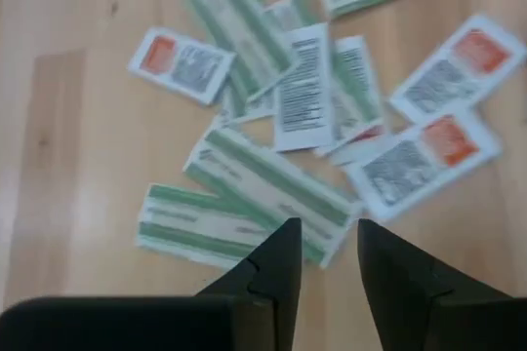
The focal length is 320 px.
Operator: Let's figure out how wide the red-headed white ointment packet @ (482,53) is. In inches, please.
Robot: ~1.2 inches
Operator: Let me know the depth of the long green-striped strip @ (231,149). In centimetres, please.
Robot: ~16.4 centimetres
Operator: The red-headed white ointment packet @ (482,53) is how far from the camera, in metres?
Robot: ~0.149 metres
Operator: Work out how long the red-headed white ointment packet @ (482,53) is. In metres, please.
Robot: ~0.062 metres
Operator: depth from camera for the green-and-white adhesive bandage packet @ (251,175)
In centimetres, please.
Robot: ~16.0 centimetres
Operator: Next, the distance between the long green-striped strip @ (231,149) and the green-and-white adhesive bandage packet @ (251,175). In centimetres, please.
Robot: ~1.8 centimetres
